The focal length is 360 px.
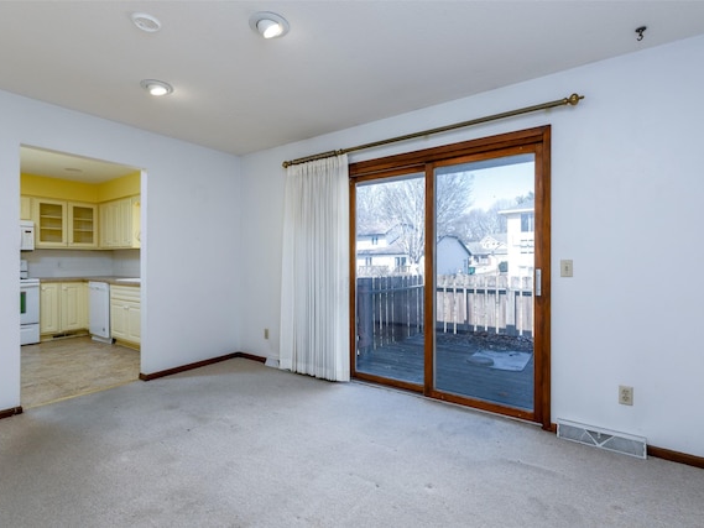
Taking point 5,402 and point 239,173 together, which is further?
point 239,173

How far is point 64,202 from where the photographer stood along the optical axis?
19.5 ft

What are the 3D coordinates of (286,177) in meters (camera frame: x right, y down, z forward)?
(-0.74, -0.98, 4.12)

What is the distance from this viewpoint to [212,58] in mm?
2383

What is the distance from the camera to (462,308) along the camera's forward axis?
10.2ft

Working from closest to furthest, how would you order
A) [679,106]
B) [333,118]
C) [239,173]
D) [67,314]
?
1. [679,106]
2. [333,118]
3. [239,173]
4. [67,314]

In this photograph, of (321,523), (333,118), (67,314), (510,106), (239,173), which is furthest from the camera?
(67,314)

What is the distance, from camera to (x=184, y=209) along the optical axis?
410cm

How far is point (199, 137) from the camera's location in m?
3.96

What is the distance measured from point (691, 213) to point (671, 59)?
3.11ft

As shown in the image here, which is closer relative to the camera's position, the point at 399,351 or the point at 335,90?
the point at 335,90

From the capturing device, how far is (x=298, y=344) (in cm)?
390

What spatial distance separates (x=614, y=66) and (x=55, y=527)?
3.99 meters

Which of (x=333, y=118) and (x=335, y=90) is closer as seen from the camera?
(x=335, y=90)

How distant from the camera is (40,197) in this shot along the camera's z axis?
568 cm

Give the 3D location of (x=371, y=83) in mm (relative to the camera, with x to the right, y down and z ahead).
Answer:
(148, -1344, 2711)

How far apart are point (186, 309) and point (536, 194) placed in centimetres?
367

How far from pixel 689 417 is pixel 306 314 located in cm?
304

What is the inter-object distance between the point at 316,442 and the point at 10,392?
246 cm

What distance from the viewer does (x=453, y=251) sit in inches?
123

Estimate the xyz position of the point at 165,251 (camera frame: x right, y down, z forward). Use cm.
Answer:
(-199, -13, 392)

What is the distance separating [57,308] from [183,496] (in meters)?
5.16

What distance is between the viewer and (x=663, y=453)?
2.19 m
